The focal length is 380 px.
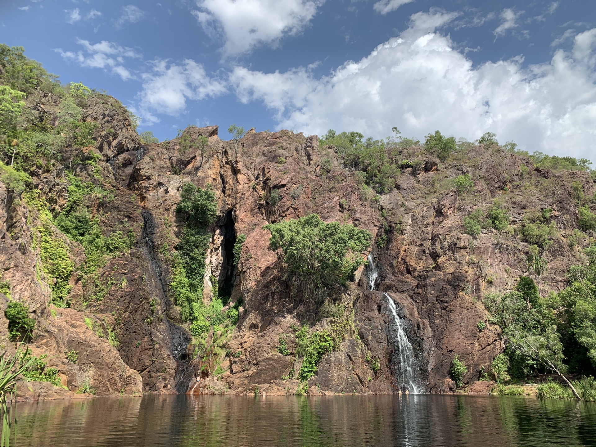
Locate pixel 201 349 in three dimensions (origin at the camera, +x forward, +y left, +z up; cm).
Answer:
(4072, 1030, -1346)

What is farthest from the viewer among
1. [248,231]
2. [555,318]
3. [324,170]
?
[324,170]

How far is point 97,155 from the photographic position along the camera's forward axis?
47406 millimetres

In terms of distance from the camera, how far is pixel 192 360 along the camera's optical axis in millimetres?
39781

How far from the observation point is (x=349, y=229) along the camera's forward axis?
143ft

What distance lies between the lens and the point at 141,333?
37.0 meters

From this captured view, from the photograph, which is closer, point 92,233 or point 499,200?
point 92,233

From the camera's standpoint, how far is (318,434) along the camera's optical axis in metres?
13.9

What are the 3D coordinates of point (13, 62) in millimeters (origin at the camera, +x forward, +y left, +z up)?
(50375, 37732, 21388)

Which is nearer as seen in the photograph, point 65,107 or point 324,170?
point 65,107

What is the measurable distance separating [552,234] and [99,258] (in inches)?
2299

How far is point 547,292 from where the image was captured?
161 feet

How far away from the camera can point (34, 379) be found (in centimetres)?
2570

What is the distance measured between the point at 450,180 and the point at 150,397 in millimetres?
58631

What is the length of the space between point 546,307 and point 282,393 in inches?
1188

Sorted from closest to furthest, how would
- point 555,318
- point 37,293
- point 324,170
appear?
point 37,293 → point 555,318 → point 324,170

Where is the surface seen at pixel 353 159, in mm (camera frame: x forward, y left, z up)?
(76188, -11177, 12796)

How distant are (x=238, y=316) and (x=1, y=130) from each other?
30474 millimetres

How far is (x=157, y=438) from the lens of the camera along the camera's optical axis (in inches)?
495

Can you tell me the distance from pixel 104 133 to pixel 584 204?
74171 mm

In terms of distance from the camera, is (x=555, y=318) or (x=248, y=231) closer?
(x=555, y=318)

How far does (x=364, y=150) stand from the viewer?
7369 centimetres

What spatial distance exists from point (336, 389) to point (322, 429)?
2276cm
